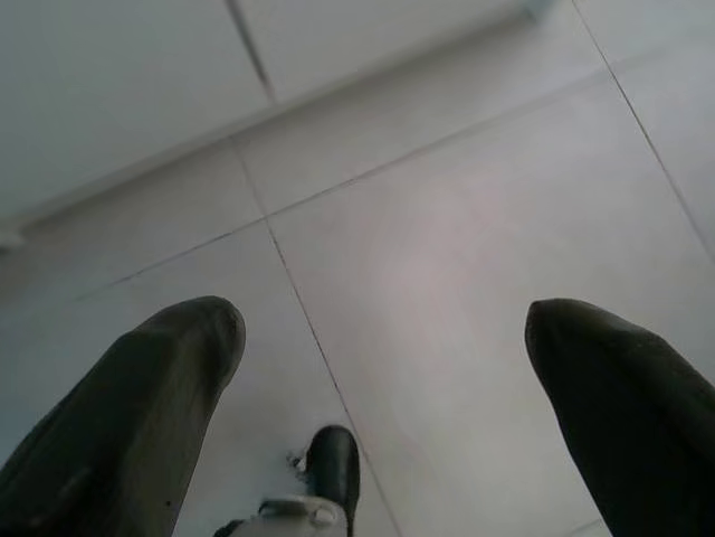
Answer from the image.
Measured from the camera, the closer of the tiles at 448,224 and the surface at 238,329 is the surface at 238,329.
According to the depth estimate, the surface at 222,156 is 0.664 meters from the camera.
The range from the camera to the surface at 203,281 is 0.649 meters.
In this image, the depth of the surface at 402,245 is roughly 0.638 meters.
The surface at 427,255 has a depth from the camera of 0.636 meters.
